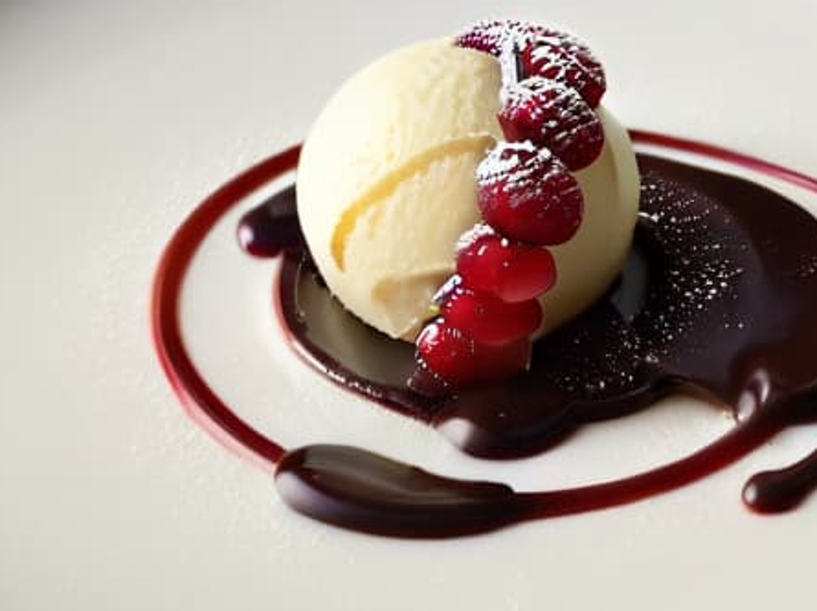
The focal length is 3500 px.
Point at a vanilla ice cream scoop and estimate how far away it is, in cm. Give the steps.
Position in the image: (430, 188)
Endpoints: (303, 160), (630, 228)
Span in pixels = √((630 − 303)² + (228 − 160)²) = 334 px
Physical span ≈ 5.2 cm
Depth = focal length × physical span / span in pixels = 3500 × 5.2 / 334 = 54.5 cm
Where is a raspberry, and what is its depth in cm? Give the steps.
Position in the image: (540, 55)
Endpoints: (469, 30), (606, 79)
Span in pixels = √((606 − 469)² + (79 − 30)²) = 145 px
Physical span ≈ 2.2 cm
Depth = focal length × physical span / span in pixels = 3500 × 2.2 / 145 = 53.1 cm
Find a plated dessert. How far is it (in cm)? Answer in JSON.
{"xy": [537, 287], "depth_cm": 52.7}
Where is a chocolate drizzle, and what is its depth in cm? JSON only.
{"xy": [621, 358], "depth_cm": 53.5}
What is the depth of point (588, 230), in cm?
54.0
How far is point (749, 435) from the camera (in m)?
0.52
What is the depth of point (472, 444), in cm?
51.9
